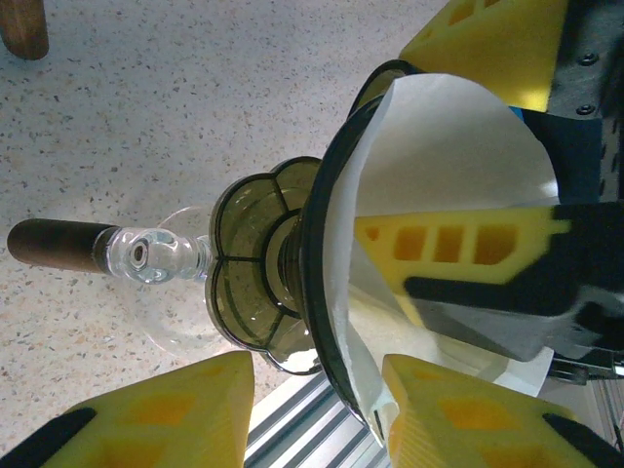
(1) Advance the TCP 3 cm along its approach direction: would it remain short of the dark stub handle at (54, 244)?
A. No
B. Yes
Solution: B.
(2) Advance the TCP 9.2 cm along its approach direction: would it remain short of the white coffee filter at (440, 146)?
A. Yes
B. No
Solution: B.
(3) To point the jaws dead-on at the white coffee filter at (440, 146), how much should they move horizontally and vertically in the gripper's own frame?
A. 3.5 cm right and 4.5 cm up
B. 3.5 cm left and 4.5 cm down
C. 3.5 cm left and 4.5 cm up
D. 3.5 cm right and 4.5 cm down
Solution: A.
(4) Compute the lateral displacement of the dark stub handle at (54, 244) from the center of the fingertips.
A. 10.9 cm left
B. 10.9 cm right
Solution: A.
